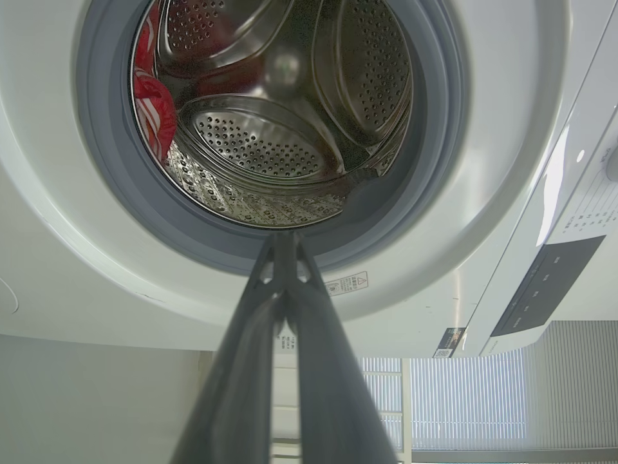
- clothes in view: Yes
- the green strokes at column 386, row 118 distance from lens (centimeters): Green strokes not found
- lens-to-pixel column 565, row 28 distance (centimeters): 22
